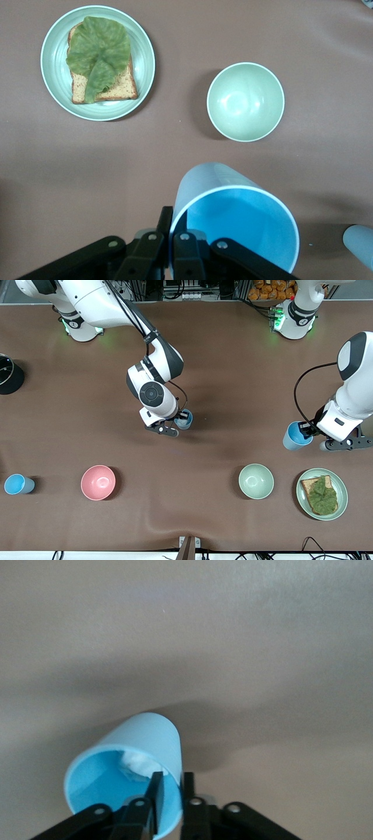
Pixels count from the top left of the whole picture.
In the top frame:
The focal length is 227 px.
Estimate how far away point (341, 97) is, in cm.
45.0
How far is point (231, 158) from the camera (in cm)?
44.9
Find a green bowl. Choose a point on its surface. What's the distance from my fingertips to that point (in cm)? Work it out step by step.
Where the fingertips would meet: at (174, 227), depth ~ 16.4 cm
Green bowl: at (245, 103), depth ~ 42.9 cm
Ahead = object depth - fingertip depth = 42.9 - 16.4 = 26.5 cm
Right of the fingertips ~ 11.9 cm
Down from the fingertips ~ -13.7 cm
Distance = sqrt(ahead**2 + right**2 + down**2) = sqrt(26.5**2 + 11.9**2 + (-13.7)**2) = 32.1 cm
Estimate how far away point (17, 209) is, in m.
0.434
